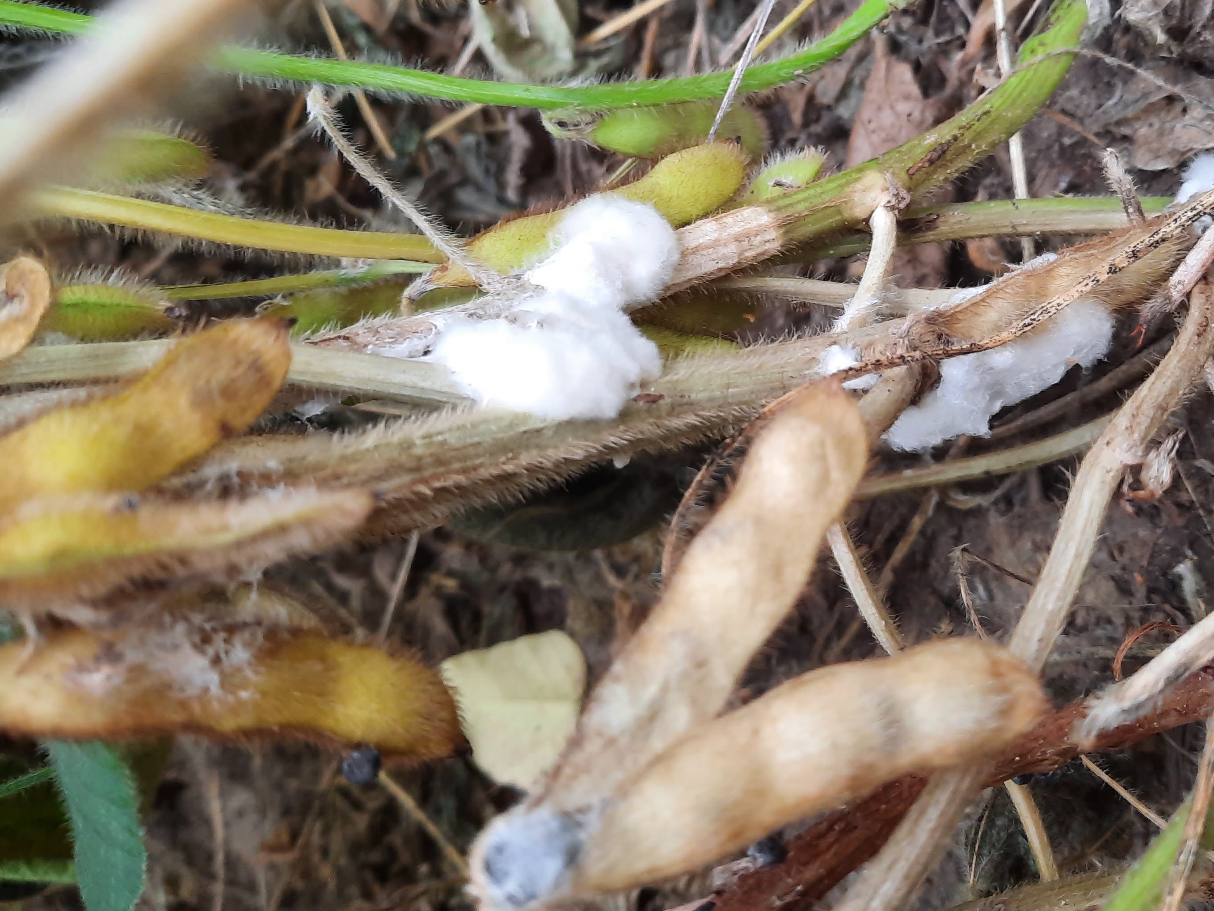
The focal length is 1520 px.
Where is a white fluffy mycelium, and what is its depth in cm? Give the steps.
Position in the image: (570, 319)
Opposite edges: (484, 404), (668, 223)
Apparent size = sqrt((668 - 484)**2 + (404 - 223)**2) = 258 px
True size ~ 2.4 cm
Depth = focal length * true size / apparent size = 1520 * 2.4 / 258 = 14.1 cm
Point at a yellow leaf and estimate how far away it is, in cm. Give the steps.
Position in the image: (520, 702)
Opposite edges: (495, 779), (541, 633)
Apparent size = sqrt((541 - 495)**2 + (779 - 633)**2) = 153 px
True size ~ 2.0 cm
Depth = focal length * true size / apparent size = 1520 * 2.0 / 153 = 19.9 cm
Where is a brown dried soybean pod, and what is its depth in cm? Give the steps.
Position in the image: (807, 756)
Opposite edges: (575, 870), (1022, 667)
Apparent size = sqrt((1022 - 575)**2 + (870 - 667)**2) = 491 px
True size ~ 3.6 cm
Depth = focal length * true size / apparent size = 1520 * 3.6 / 491 = 11.1 cm
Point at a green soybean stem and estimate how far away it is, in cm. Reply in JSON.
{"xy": [532, 98], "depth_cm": 16.5}
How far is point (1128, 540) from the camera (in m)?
0.172
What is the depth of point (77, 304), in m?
0.150
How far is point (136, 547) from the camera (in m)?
0.114
